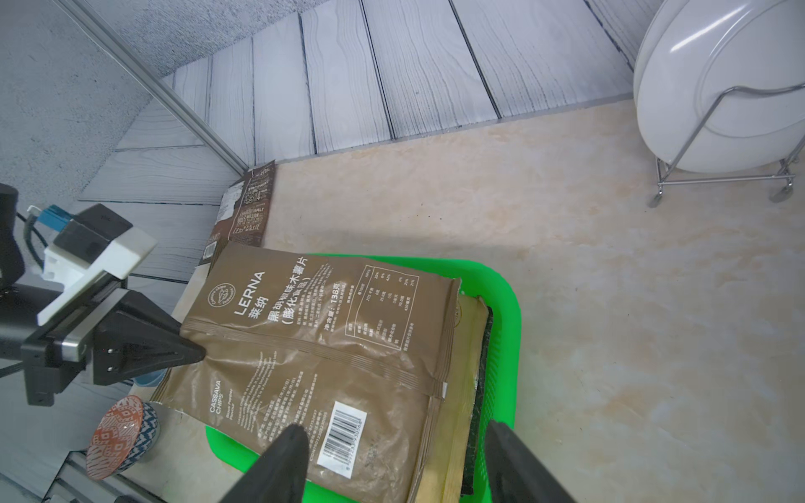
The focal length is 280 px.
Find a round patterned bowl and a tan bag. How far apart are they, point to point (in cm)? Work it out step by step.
Round patterned bowl: at (127, 432), depth ≈ 45.3 cm
Tan bag: at (325, 336), depth ≈ 24.9 cm
Gap across the image ≈ 41.8 cm
Depth gap = 45.3 − 24.9 = 20.4 cm
Distance = √(gap across the image² + depth gap²) = √(41.8² + 20.4²) = 46.5 cm
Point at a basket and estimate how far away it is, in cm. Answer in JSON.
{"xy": [482, 281], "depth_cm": 32.1}
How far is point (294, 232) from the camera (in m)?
0.602
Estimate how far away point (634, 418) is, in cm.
28.7
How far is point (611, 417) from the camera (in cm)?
29.4
